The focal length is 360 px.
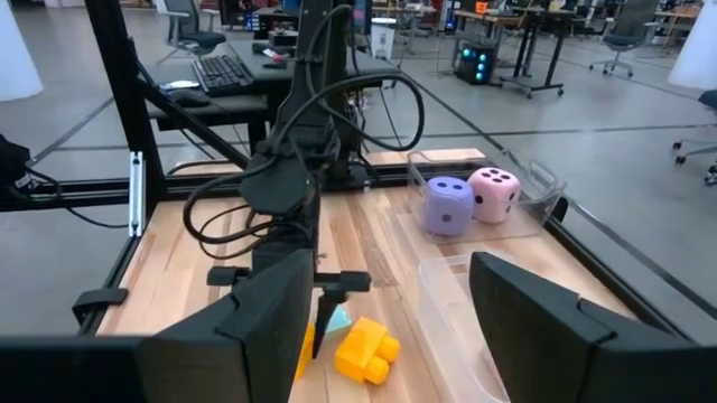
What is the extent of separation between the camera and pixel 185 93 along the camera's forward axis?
101.6 centimetres

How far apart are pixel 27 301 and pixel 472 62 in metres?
5.221

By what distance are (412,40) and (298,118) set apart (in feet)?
21.585

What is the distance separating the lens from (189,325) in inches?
2.45

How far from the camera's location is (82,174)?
2559 mm

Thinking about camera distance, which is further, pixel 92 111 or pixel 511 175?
pixel 92 111

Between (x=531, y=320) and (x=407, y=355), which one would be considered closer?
(x=531, y=320)

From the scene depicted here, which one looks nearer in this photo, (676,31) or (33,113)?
(33,113)

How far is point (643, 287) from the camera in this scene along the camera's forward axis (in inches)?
72.95

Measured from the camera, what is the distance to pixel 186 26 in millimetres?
3869

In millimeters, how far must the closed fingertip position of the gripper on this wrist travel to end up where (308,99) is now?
342

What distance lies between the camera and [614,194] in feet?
8.752

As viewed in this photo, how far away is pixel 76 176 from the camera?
2.541m

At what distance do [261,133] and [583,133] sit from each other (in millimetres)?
3704

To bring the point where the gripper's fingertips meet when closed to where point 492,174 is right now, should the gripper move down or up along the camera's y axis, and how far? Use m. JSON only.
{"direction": "up", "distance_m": 0.074}

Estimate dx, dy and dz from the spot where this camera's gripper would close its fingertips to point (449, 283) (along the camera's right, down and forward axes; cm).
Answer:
(12.9, 10.4, 44.5)

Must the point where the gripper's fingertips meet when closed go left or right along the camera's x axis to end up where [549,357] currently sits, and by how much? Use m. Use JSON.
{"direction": "right", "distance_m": 0.026}

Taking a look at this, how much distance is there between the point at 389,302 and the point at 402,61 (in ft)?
19.680

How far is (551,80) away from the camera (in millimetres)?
5133

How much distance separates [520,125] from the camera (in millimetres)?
3800

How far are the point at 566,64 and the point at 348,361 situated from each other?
273.78 inches

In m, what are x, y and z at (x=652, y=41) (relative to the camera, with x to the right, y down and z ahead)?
(4.747, -2.603, 5.809)

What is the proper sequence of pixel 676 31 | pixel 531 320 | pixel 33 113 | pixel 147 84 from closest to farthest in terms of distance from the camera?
pixel 531 320, pixel 147 84, pixel 33 113, pixel 676 31

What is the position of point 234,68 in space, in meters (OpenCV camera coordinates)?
(-0.415, -0.452, 1.218)

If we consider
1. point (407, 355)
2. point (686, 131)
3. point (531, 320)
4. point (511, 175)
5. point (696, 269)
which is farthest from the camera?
point (686, 131)

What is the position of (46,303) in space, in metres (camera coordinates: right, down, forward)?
(-1.368, 0.442, 1.582)

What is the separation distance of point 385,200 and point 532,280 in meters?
0.667
